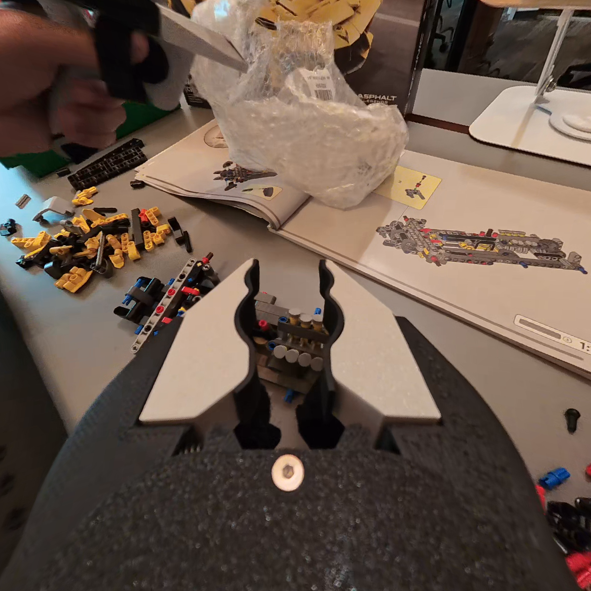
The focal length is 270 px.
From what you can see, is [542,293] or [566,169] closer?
[542,293]

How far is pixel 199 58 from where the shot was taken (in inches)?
8.16

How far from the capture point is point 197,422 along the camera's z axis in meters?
0.063

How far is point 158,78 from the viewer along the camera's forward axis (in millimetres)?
193

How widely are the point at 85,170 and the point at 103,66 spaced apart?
0.824 ft

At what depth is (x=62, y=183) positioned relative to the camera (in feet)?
1.235

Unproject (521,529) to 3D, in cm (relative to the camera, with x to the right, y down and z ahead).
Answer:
(3.9, 4.0, 4.7)

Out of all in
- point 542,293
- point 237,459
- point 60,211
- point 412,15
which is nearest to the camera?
point 237,459

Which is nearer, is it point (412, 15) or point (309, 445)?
point (309, 445)

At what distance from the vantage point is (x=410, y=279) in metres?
0.221

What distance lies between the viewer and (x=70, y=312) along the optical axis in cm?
24.4

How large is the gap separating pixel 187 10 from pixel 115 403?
20.50 inches

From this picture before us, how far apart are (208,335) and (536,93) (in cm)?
49.7

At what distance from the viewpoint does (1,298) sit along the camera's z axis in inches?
10.09

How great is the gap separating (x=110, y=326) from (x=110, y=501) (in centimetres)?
22.6

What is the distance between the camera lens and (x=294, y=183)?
259 mm

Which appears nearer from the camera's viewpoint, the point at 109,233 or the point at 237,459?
the point at 237,459

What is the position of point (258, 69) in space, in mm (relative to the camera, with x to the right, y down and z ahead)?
(-30, -182, 210)

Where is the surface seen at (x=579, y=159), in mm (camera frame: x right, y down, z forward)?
(298, -143, 278)

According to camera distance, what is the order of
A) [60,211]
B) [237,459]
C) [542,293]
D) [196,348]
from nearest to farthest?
[237,459], [196,348], [542,293], [60,211]

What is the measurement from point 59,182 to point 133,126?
15.3 centimetres

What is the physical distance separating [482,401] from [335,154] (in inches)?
8.08

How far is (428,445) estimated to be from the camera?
0.191 feet
